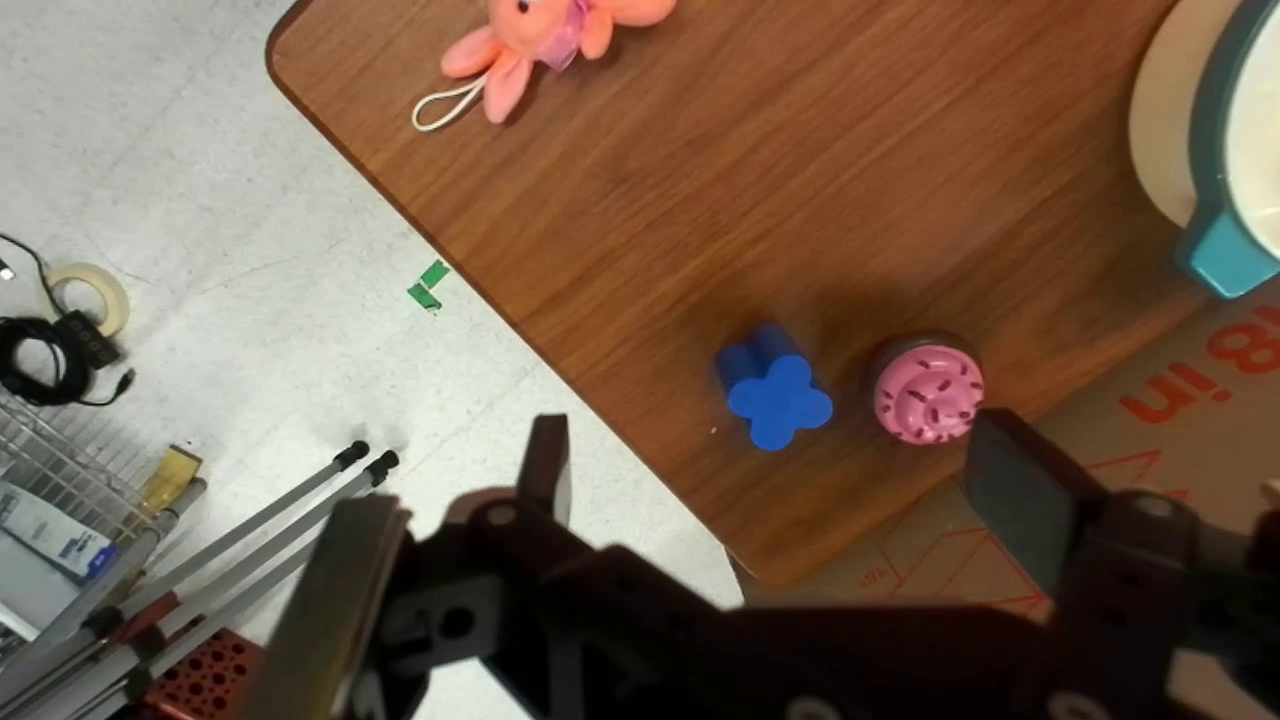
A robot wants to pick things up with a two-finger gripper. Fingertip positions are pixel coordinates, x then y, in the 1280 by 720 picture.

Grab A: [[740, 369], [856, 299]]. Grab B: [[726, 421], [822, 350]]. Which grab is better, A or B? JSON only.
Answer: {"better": "B", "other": "finger_hits_object"}

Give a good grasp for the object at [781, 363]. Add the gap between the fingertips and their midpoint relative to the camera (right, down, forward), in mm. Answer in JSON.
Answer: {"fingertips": [[710, 407], [824, 341]], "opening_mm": 57, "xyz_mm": [56, 7, 322]}

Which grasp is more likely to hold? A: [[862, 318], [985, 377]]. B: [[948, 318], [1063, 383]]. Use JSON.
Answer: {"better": "A", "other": "finger_hits_object"}

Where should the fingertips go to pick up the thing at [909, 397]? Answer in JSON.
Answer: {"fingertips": [[904, 456], [916, 285]]}

